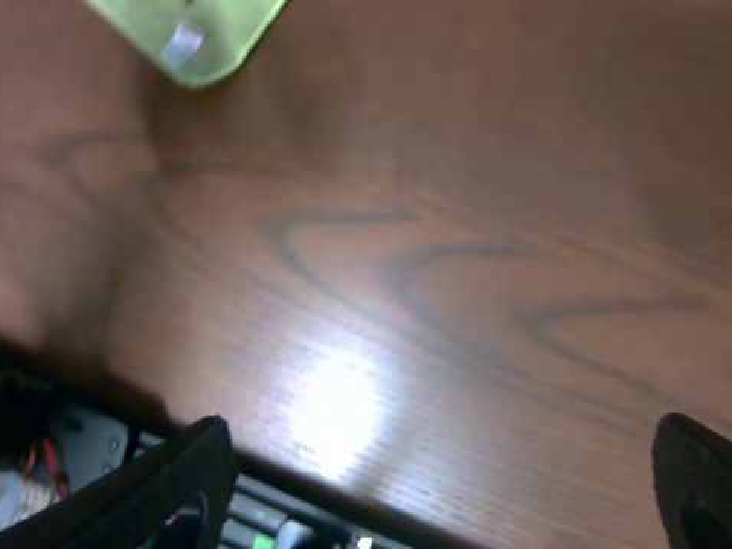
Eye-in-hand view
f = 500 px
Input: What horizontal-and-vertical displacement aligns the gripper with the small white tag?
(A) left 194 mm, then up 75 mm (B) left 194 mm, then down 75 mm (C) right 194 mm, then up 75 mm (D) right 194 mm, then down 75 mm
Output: A
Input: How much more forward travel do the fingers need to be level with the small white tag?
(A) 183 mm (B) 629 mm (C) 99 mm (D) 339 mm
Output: D
